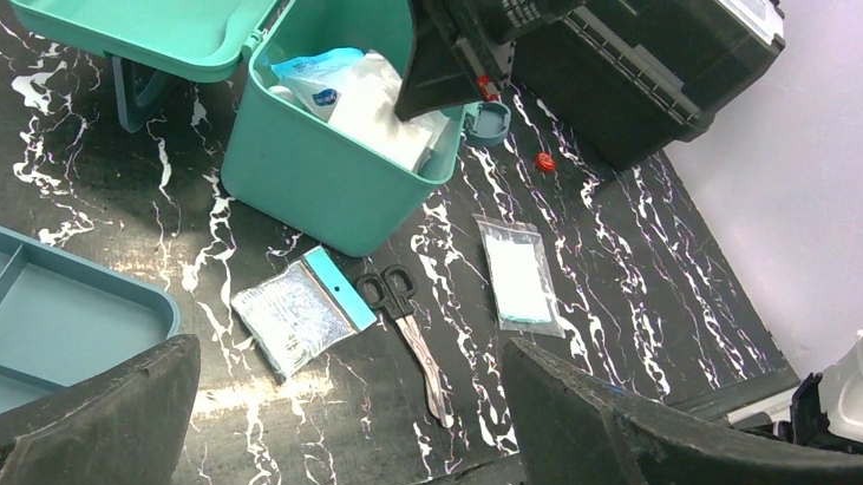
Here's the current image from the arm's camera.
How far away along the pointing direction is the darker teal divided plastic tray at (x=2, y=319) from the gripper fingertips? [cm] That'd be 10.5 centimetres.
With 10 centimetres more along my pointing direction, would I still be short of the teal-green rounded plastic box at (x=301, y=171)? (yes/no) yes
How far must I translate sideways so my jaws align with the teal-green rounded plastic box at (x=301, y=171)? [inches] I'd say 1.5 inches to the left.
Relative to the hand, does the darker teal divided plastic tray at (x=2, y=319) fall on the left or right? The darker teal divided plastic tray at (x=2, y=319)? left.
